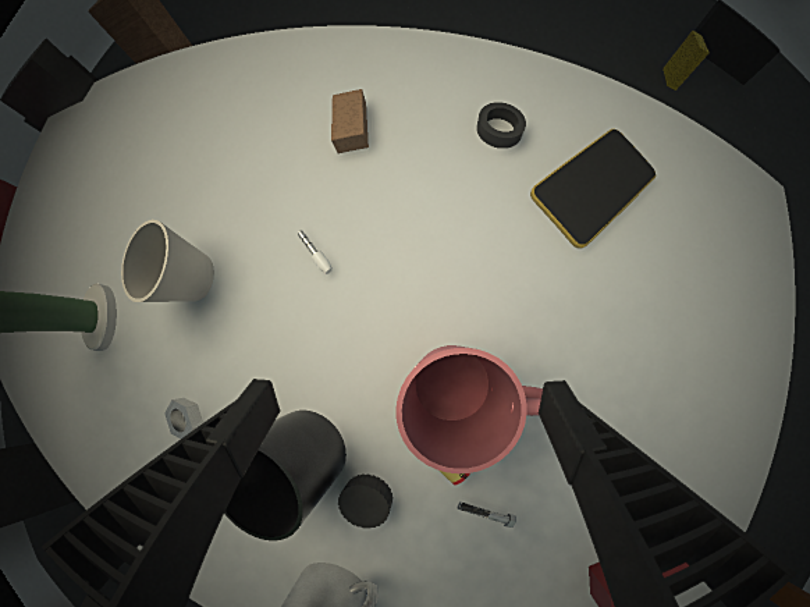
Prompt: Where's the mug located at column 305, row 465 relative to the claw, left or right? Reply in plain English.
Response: Relative to the end effector, the mug located at column 305, row 465 falls on the left.

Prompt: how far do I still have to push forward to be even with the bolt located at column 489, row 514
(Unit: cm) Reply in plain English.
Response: The forward distance from the fingertips along the gripper's pointing direction to the bolt located at column 489, row 514 is 7.9 centimeters.

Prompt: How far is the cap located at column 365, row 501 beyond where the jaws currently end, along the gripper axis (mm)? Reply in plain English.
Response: The fingertips would come level with the cap located at column 365, row 501 after a forward move of 76 millimeters.

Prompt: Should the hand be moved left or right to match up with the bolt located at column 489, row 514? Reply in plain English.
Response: Aligning the TCP with the bolt located at column 489, row 514 requires a shift to the right.

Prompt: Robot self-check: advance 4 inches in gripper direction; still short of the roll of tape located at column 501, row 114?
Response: yes

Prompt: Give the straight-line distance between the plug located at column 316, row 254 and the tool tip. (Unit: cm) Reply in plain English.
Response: From the fingertips, the distance to the plug located at column 316, row 254 comes to 20.6 centimeters.

